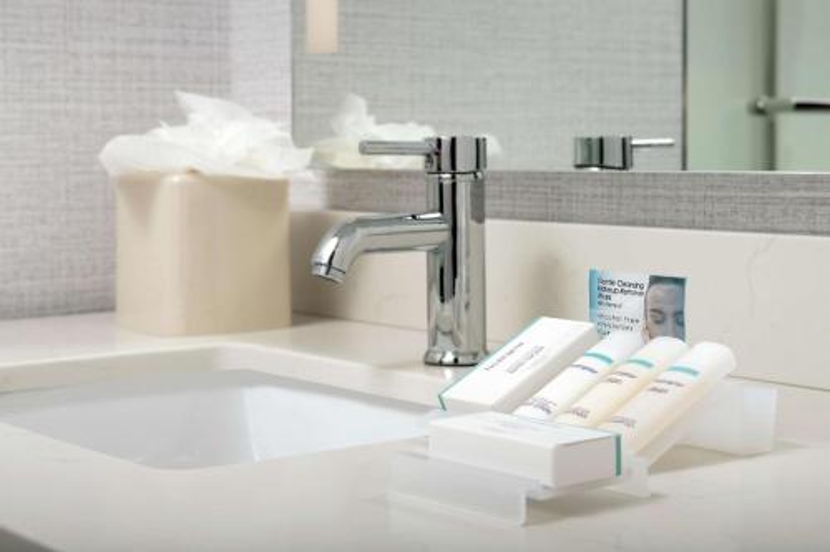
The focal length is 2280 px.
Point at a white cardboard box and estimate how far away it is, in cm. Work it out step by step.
Location: (527, 448)
Endpoints: (430, 435), (621, 461)
Apparent size = sqrt((621 - 430)^2 + (461 - 435)^2) = 193 px
True size ≈ 10.7 cm
Distance = focal length * true size / apparent size = 2280 * 10.7 / 193 = 126.4 cm
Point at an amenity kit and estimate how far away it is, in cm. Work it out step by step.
Location: (578, 418)
Endpoints: (399, 458), (774, 392)
Apparent size = sqrt((774 - 399)^2 + (458 - 392)^2) = 381 px
True size ≈ 23.1 cm
Distance = focal length * true size / apparent size = 2280 * 23.1 / 381 = 138.2 cm
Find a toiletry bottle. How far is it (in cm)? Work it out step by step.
Location: (671, 395)
Endpoints: (621, 436), (727, 347)
Apparent size = sqrt((727 - 621)^2 + (436 - 347)^2) = 138 px
True size ≈ 8.4 cm
Distance = focal length * true size / apparent size = 2280 * 8.4 / 138 = 138.8 cm
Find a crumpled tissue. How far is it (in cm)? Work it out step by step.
Location: (208, 145)
Endpoints: (102, 150), (309, 150)
Apparent size = 309 - 102 = 207 px
True size ≈ 17.7 cm
Distance = focal length * true size / apparent size = 2280 * 17.7 / 207 = 195.0 cm
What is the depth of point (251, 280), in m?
1.953
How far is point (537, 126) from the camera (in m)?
1.794
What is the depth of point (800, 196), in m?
1.585
